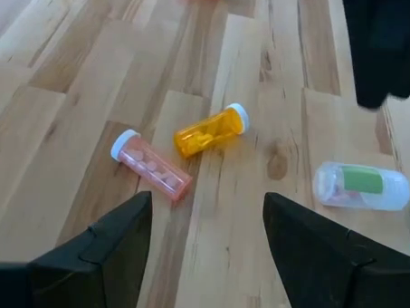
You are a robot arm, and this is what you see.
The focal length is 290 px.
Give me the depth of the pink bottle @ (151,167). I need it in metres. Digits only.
0.228

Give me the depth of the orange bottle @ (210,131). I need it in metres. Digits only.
0.251

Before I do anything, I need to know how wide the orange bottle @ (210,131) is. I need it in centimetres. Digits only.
2.8

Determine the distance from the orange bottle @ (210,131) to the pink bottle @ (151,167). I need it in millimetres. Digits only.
61

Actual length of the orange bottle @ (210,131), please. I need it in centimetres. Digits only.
6.6

